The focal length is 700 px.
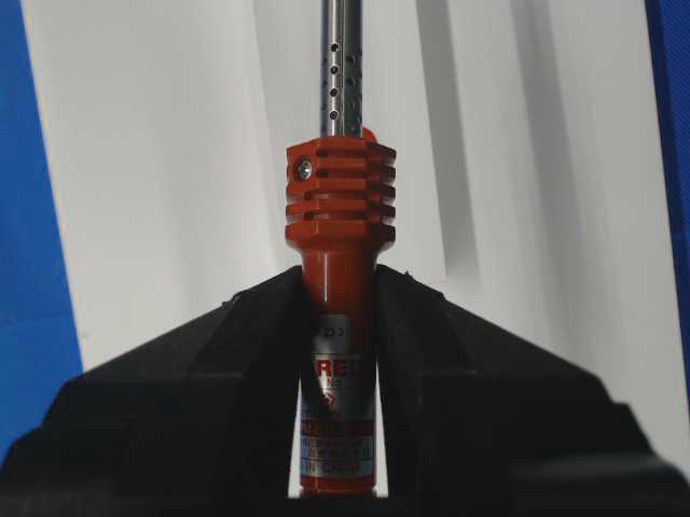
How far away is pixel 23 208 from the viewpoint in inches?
10.43

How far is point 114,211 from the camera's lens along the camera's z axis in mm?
257

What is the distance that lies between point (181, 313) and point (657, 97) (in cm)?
19.1

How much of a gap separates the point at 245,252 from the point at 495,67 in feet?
0.368

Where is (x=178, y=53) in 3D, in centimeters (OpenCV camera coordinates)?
(-5.8, -7.8, 25.3)

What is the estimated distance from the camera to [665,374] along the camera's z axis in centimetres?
25.6

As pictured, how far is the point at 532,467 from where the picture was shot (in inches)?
2.60

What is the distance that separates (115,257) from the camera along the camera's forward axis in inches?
10.16

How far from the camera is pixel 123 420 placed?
0.238 ft

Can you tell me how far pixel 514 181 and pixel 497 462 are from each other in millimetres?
198

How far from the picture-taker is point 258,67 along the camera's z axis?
0.827 ft

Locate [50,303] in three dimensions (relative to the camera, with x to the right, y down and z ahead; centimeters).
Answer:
(-11.2, 1.3, 26.9)

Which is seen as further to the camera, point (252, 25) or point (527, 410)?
point (252, 25)

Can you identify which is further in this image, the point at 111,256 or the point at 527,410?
the point at 111,256

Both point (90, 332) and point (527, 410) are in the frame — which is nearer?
point (527, 410)

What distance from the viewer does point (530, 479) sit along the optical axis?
65 millimetres

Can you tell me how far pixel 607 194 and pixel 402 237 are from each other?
3.07 inches

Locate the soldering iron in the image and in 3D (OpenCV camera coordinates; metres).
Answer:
[337,399], at (-0.001, 0.027, 0.143)
